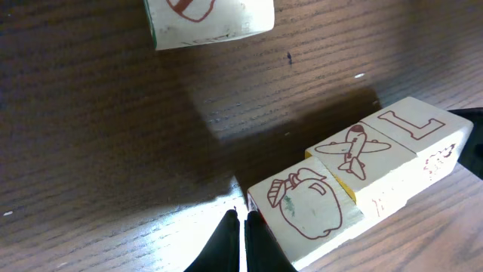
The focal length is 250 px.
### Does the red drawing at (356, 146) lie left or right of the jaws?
right

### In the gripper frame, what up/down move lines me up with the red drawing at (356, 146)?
2.6 cm up

